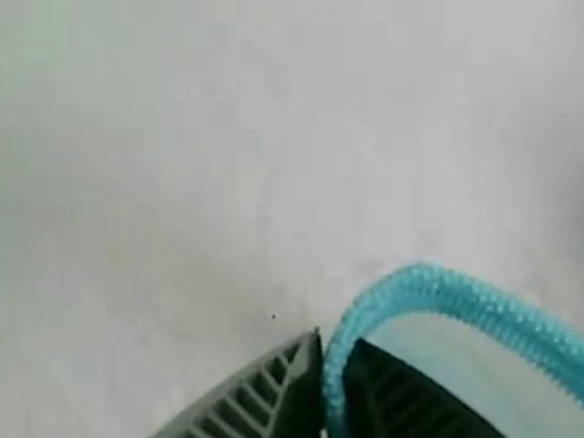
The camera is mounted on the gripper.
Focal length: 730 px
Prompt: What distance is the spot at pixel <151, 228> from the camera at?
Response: 31.3cm from the camera.

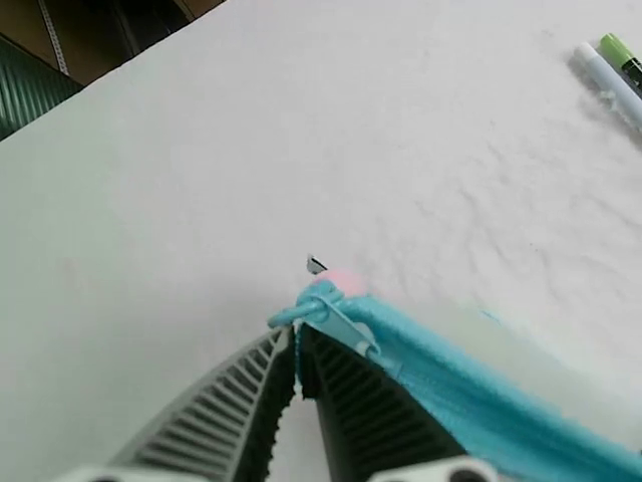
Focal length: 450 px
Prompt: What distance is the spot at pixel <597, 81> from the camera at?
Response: 29.6cm from the camera.

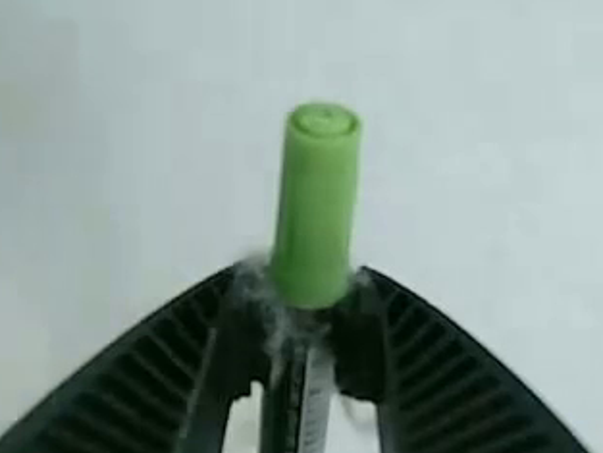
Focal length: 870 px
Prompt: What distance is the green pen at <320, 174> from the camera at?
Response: 11.6cm from the camera.

